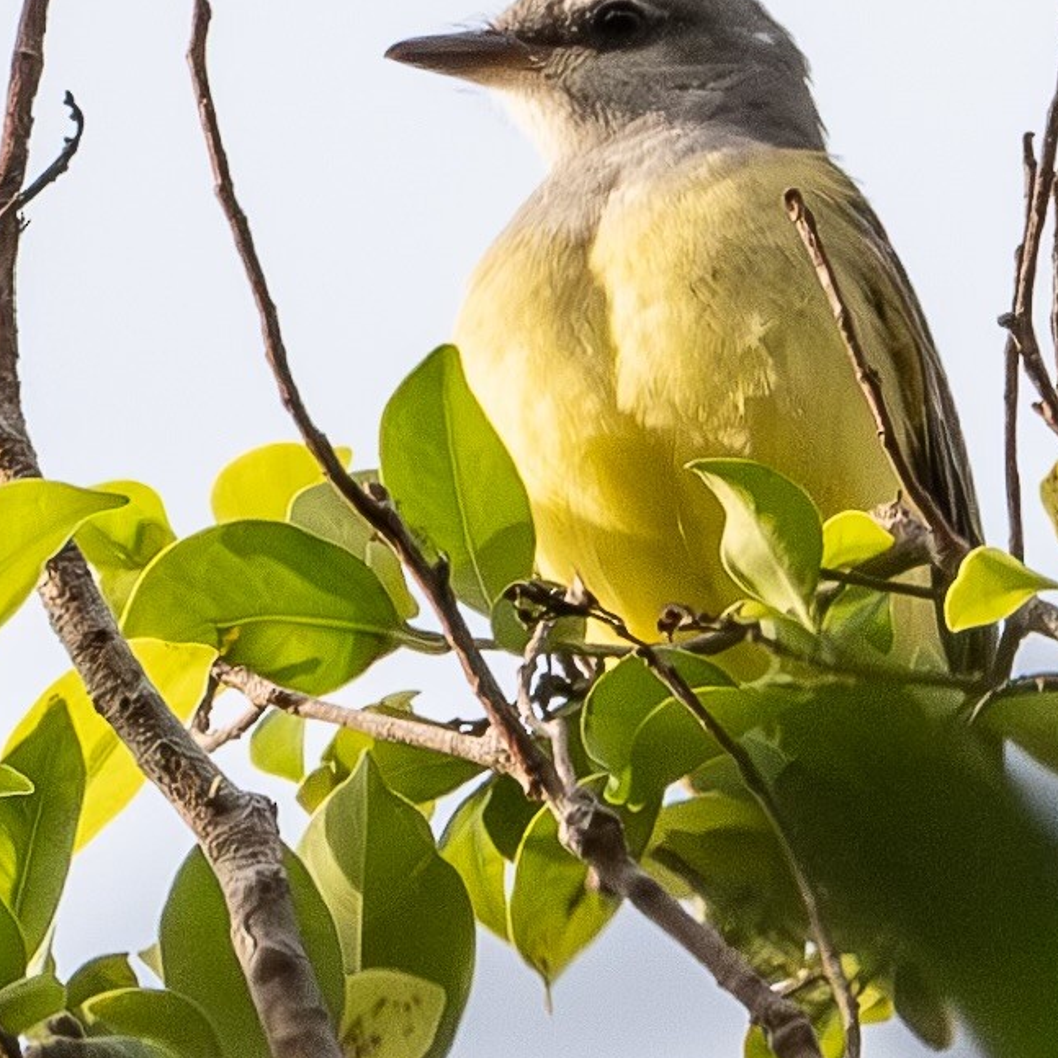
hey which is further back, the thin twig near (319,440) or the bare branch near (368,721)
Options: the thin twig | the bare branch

the bare branch

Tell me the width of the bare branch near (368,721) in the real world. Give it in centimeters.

0.3 cm.

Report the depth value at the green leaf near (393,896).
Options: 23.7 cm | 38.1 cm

38.1 cm

